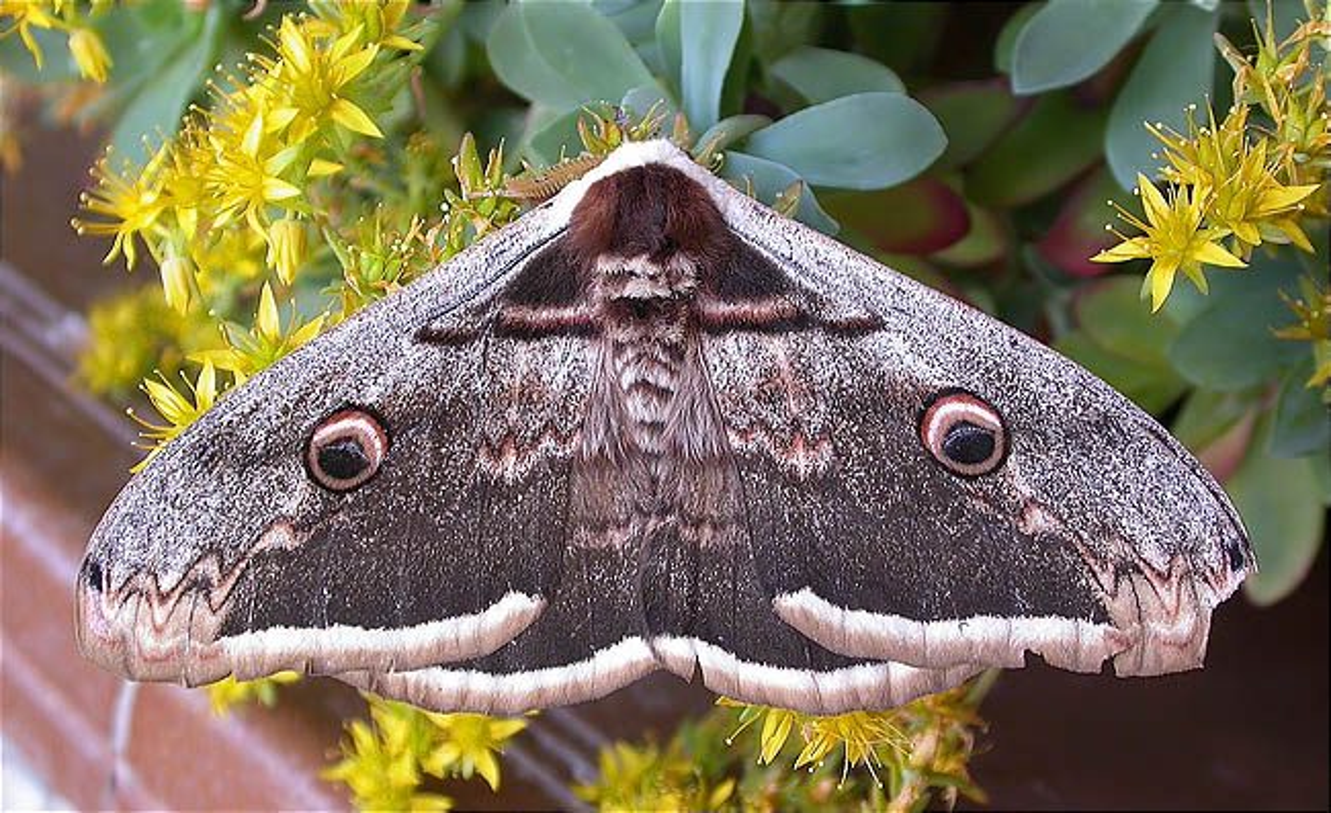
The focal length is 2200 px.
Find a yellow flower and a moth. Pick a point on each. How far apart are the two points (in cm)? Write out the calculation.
Yellow flower: at (1172, 240), depth ≈ 25.1 cm
Moth: at (666, 486), depth ≈ 25.4 cm
Gap across the image ≈ 6.4 cm
Depth gap = 25.4 - 25.1 = 0.3 cm
Distance = √(gap across the image² + depth gap²) = √(6.4² + 0.3²) = 6.4 cm
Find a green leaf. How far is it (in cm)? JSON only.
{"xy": [854, 142], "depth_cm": 27.4}
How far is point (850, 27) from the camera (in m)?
0.337
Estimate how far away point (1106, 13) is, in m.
0.285
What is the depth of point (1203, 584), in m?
0.239
